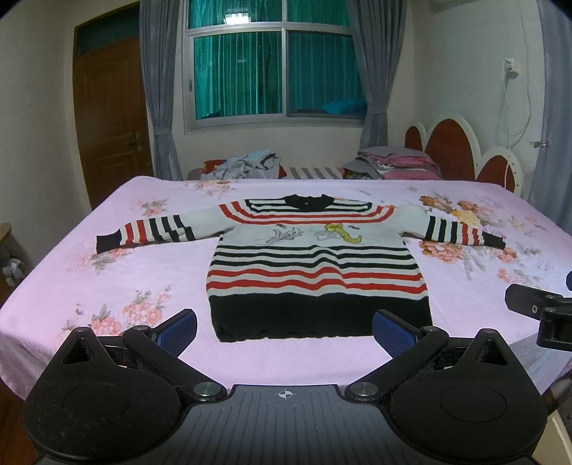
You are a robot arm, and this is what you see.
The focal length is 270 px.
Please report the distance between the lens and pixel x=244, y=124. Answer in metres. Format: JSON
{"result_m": 2.18}
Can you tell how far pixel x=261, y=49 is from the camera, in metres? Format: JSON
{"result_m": 1.88}
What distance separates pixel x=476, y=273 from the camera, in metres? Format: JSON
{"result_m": 0.51}
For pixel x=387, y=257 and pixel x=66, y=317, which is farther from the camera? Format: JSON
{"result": "pixel x=387, y=257"}
